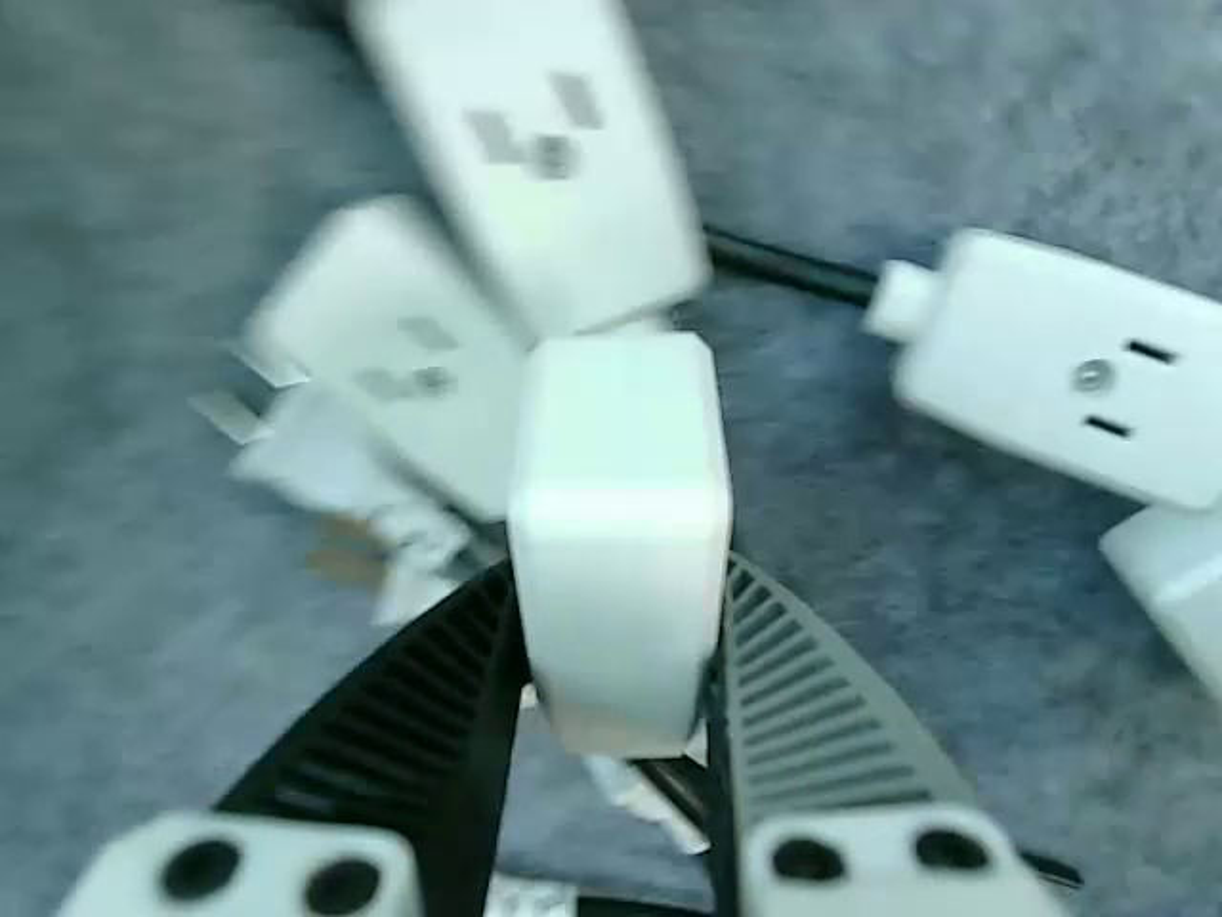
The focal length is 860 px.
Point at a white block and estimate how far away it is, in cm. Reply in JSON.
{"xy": [617, 480], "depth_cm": 9.6}
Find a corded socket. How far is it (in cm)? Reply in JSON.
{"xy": [1070, 363], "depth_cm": 13.0}
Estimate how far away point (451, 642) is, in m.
0.109
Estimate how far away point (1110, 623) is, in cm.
17.2
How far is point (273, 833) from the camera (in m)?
0.076
